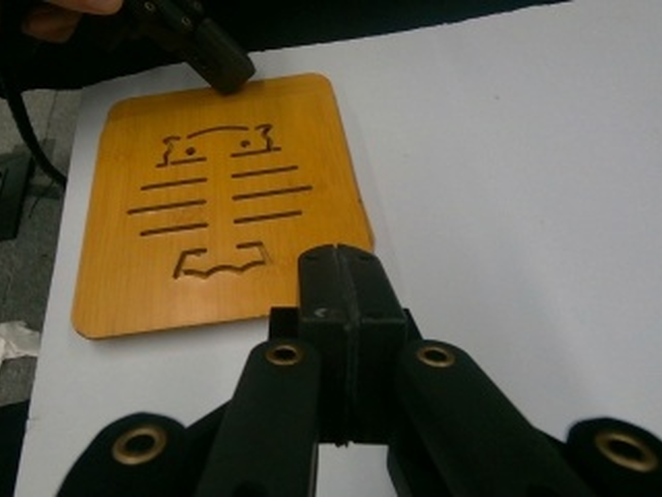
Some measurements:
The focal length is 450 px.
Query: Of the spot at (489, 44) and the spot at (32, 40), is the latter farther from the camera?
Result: no
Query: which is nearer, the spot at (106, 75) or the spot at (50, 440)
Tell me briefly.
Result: I'd say the spot at (50, 440).
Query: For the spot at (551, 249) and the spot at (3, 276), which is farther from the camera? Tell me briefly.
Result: Probably the spot at (3, 276).
